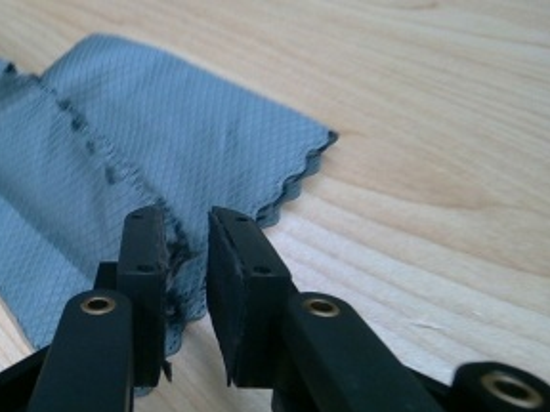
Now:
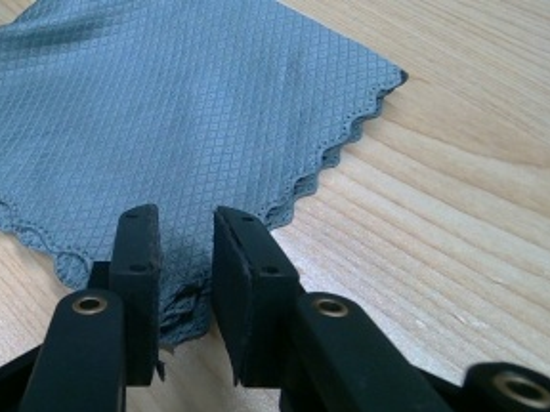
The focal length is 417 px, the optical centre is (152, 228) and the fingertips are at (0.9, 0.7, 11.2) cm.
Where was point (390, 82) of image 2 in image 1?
[319, 143]
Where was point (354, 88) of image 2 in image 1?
[285, 150]
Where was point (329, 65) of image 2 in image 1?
[263, 131]
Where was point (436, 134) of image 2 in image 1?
[371, 185]
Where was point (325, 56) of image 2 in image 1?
[259, 122]
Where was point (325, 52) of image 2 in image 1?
[259, 119]
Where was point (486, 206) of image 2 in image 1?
[418, 252]
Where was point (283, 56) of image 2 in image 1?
[223, 125]
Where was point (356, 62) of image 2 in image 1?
[286, 126]
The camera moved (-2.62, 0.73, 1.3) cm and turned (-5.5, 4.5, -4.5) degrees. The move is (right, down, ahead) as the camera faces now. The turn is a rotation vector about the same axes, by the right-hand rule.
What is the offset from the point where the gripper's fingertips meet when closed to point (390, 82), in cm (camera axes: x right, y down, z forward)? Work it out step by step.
Same point in image 1: (319, 143)
Lens distortion: small
Corrected for the turn = (319, 143) rotated by (5.5, -4.5, 4.5) degrees = (293, 116)
Parallax in x = 293 - 390 = -97 px
Pixels from centre = 293 - 152 = 141 px
Depth = (focal length × move right - pixels from centre × move ahead) / parallax = (417 × (-2.62) - 141 × 1.3) / (-97) = (-1092.54 - 183.3) / (-97) = -1275.84 / (-97) = 13.2 cm
Right of the camera = (x - centre x) × depth / focal length = (390 - 152) × 13.2 / 417 = 7.5 cm
Down from the camera = (y - centre y) × depth / focal length = (82 - 228) × 13.2 / 417 = -4.6 cm
Offset = (right, down, depth) - fingertips = (7.5, -4.6, 13.2) - (0.9, 0.7, 11.2) = (6.6, -5.3, 2.0) cm
Between the fingers? no
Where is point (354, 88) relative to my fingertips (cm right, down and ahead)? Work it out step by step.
Same point in image 1: (285, 150)
Lens distortion: small
Corrected for the turn = (285, 150) rotated by (5.5, -4.5, 4.5) degrees = (259, 119)
Parallax in x = 259 - 354 = -95 px
Pixels from centre = 259 - 152 = 107 px
Depth = (focal length × move right - pixels from centre × move ahead) / parallax = (417 × (-2.62) - 107 × 1.3) / (-95) = (-1092.54 - 139.1) / (-95) = -1231.64 / (-95) = 13.0 cm
Right of the camera = (x - centre x) × depth / focal length = (354 - 152) × 13.0 / 417 = 6.3 cm
Down from the camera = (y - centre y) × depth / focal length = (88 - 228) × 13.0 / 417 = -4.4 cm
Offset = (right, down, depth) - fingertips = (6.3, -4.4, 13.0) - (0.9, 0.7, 11.2) = (5.4, -5.1, 1.8) cm
Between the fingers? no
